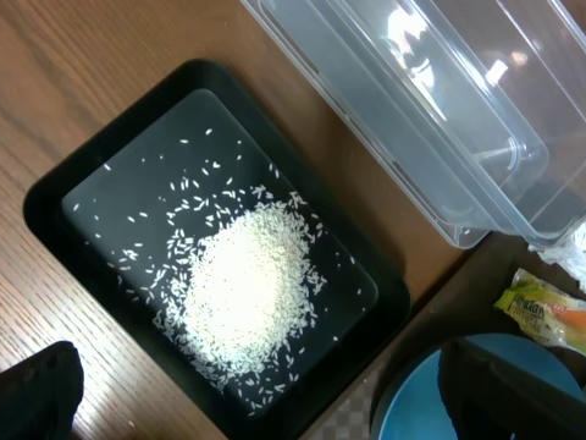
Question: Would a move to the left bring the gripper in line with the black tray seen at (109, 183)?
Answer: Yes.

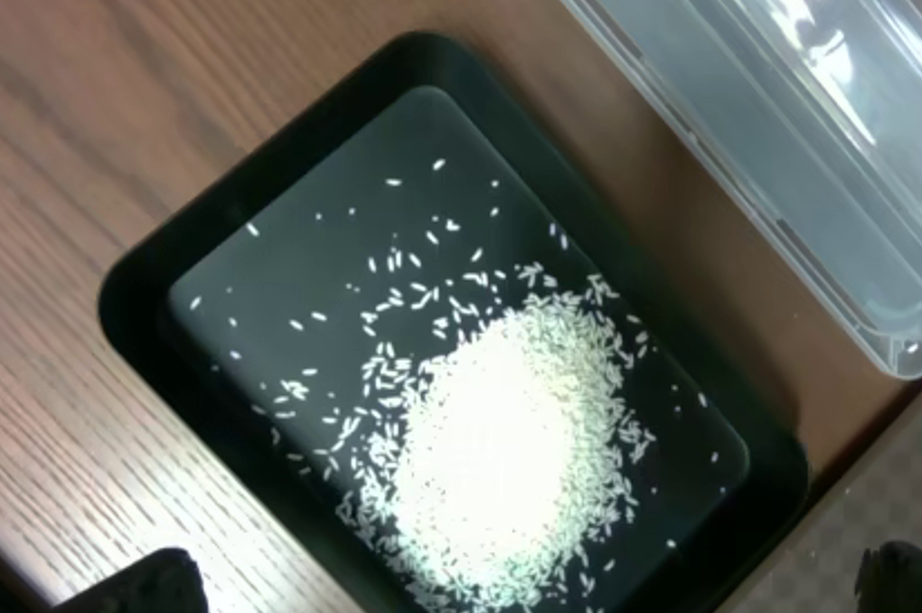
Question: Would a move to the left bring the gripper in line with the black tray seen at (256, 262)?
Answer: Yes.

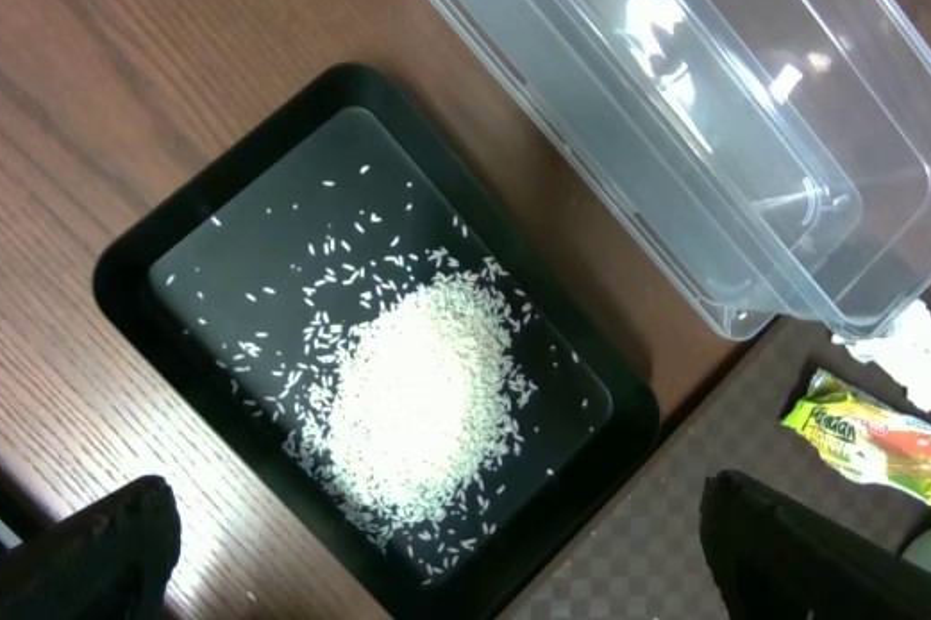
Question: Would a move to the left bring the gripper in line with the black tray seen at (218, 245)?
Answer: Yes.

